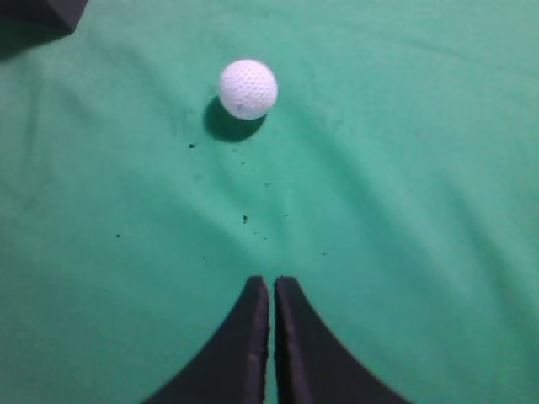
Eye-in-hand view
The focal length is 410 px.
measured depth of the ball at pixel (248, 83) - 26.7 cm
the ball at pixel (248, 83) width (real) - 3.8 cm
